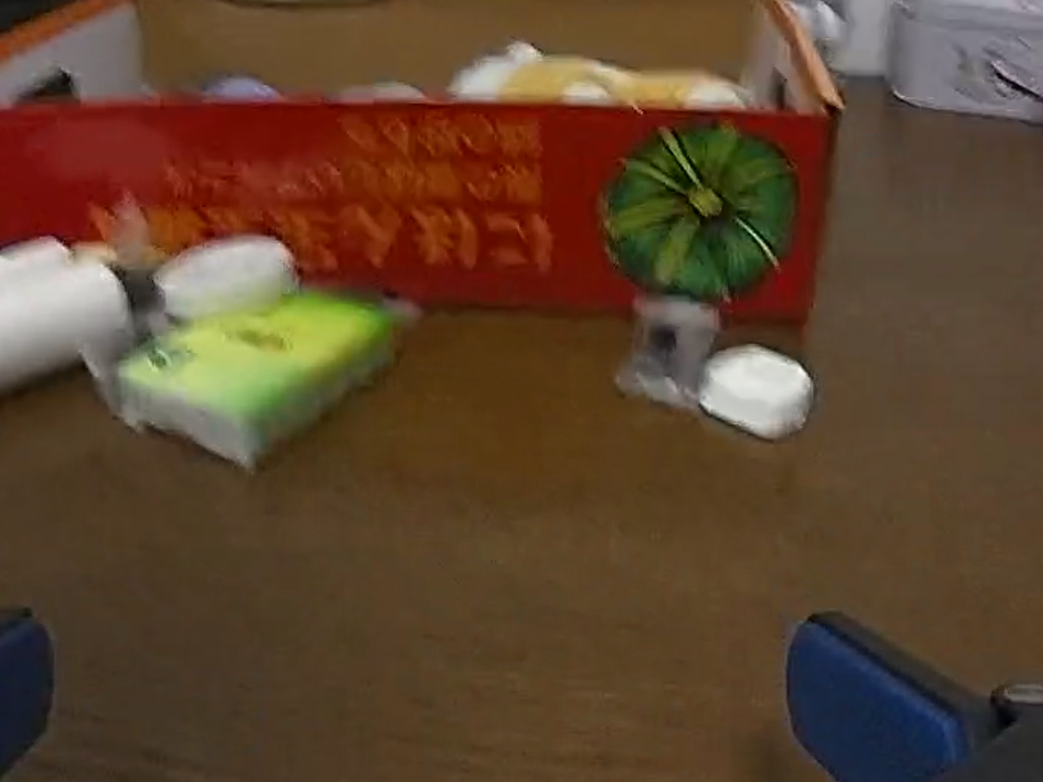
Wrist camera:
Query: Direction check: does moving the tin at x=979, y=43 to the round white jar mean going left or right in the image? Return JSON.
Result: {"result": "left"}
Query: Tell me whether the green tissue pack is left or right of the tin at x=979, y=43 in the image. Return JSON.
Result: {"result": "left"}
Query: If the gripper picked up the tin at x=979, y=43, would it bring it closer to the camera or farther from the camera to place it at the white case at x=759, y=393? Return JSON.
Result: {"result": "closer"}
